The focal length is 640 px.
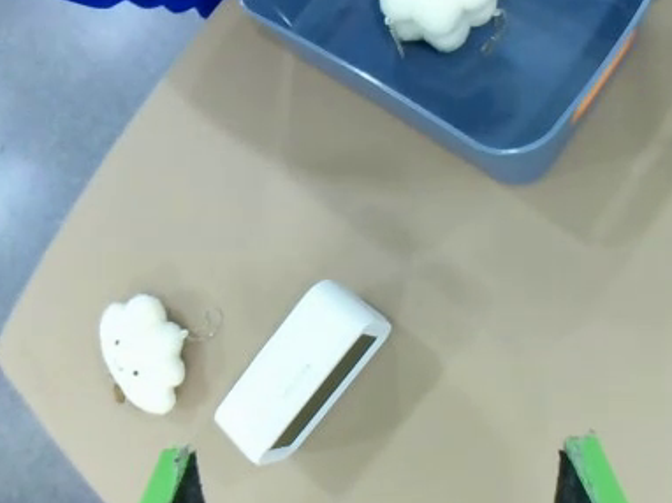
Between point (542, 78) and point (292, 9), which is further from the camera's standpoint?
point (292, 9)

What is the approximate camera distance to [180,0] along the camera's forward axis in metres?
0.605

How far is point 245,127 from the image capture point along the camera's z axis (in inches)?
21.85

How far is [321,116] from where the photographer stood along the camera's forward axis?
532mm

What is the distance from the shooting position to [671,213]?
425mm

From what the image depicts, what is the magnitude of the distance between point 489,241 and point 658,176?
0.139m

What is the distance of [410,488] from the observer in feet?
1.482

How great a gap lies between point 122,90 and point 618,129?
167.2cm

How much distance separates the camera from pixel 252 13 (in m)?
0.464

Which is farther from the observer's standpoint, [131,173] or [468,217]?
[131,173]

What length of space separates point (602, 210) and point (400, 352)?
0.186m

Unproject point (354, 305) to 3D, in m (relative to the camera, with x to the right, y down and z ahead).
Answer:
(0.012, 0.036, 0.430)

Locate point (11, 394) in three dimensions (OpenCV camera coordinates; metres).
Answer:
(-1.015, 0.428, 1.779)

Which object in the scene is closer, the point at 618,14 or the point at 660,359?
the point at 660,359

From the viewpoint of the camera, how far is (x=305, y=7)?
0.540 m

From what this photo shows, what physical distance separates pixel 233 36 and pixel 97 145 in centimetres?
139.1

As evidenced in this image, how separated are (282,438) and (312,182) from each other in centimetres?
20.8

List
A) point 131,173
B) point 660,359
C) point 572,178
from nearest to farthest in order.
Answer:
point 660,359 < point 572,178 < point 131,173

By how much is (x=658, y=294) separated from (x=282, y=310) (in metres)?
0.291

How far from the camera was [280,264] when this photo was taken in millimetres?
519

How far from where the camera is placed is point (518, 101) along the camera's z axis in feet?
1.531

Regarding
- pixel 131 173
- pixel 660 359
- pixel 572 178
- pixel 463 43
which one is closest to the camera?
pixel 660 359

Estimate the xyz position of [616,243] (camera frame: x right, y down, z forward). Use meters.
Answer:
(0.204, -0.008, 0.434)
